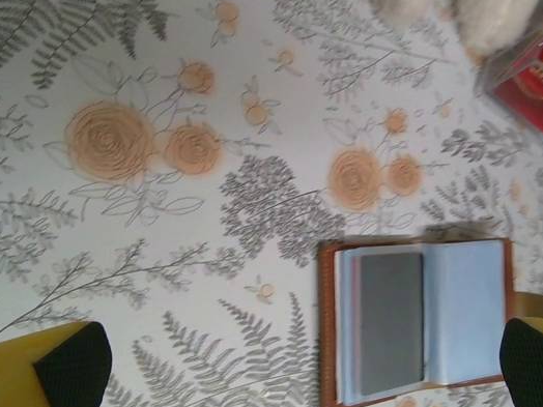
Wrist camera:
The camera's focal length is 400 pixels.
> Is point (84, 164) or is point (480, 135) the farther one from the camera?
Point (480, 135).
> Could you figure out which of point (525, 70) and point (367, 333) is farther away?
Point (525, 70).
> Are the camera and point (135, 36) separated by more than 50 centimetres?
No.
